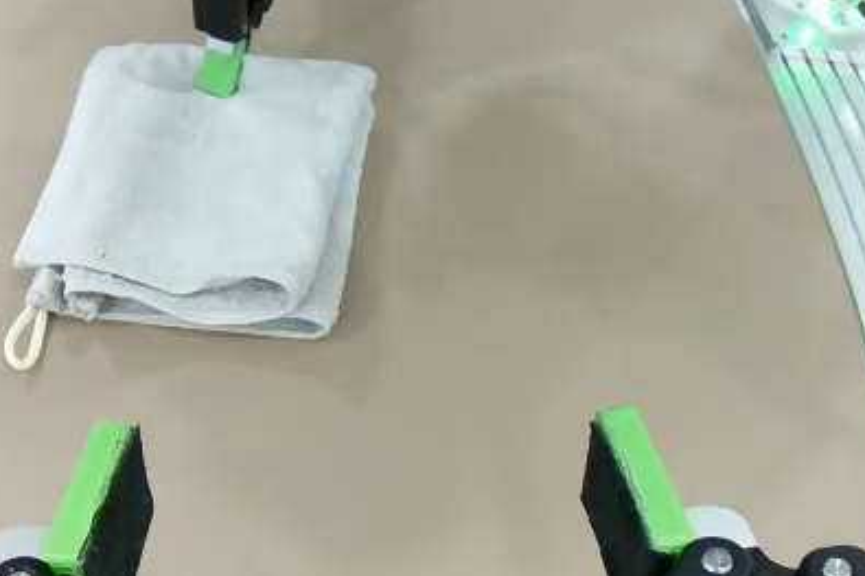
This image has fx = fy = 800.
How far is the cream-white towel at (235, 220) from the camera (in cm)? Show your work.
True span ~ 17.3 cm
Endpoints: (39, 200), (351, 233)
Apparent span = sqrt((351 - 39)**2 + (233 - 200)**2) = 314 px
Distance from the camera = focal length * true span / apparent span = 800 * 17.3 / 314 = 44.1 cm
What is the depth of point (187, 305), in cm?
38.8
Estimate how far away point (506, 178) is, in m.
0.45
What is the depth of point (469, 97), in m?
0.49
